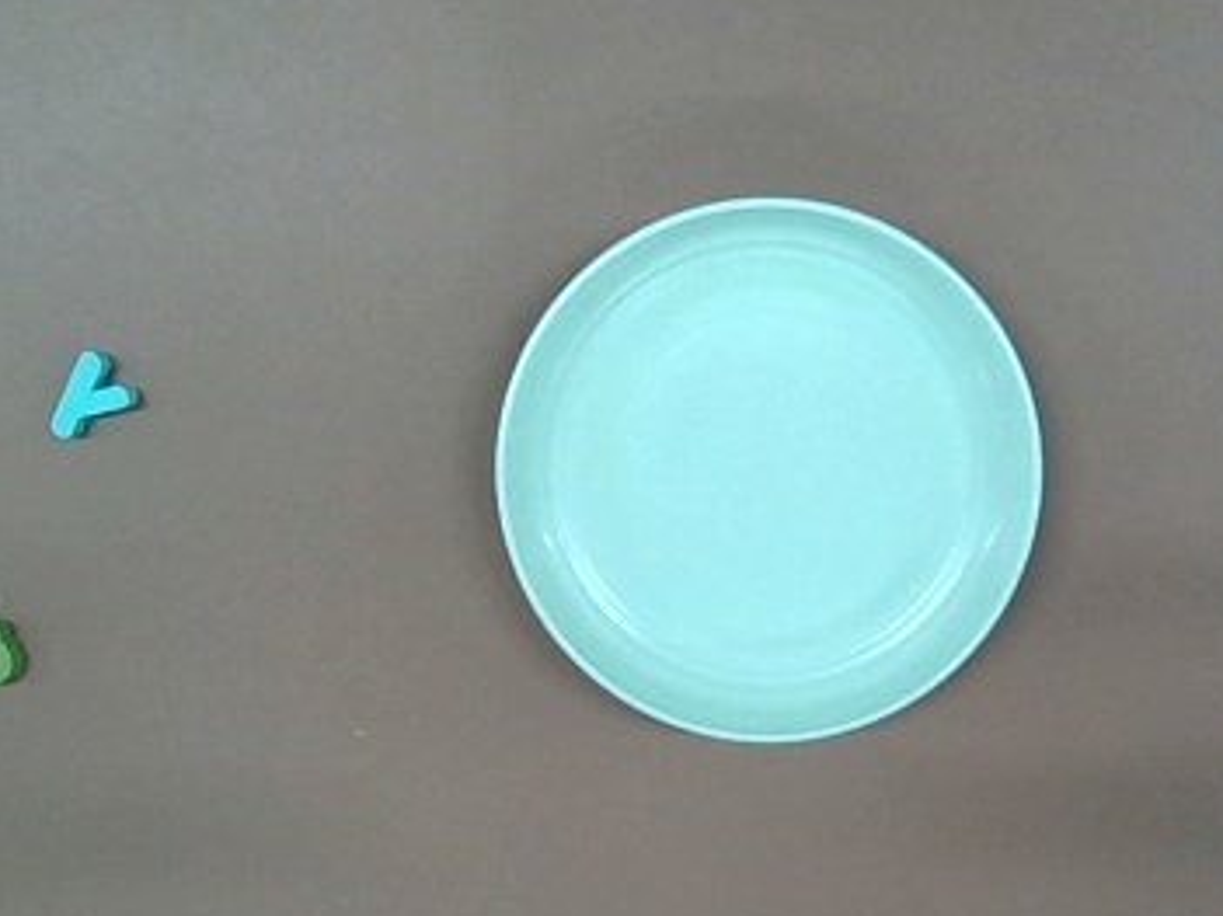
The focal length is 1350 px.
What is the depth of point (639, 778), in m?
0.547
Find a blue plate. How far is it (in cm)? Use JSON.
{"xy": [771, 468], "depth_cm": 50.7}
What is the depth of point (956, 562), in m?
0.511
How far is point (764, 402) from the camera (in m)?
0.500
